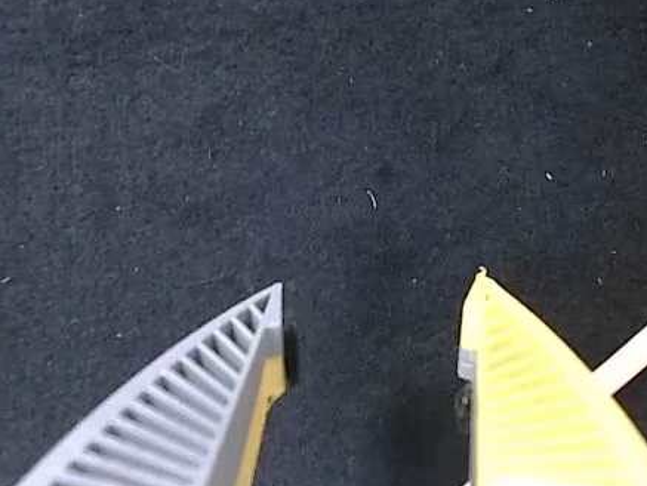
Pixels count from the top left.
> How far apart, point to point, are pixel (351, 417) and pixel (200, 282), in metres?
0.048
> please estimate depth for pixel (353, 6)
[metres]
0.179
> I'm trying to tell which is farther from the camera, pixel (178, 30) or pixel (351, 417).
pixel (178, 30)
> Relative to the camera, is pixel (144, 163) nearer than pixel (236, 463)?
nope
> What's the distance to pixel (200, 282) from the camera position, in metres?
0.167
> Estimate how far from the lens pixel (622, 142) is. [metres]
0.163
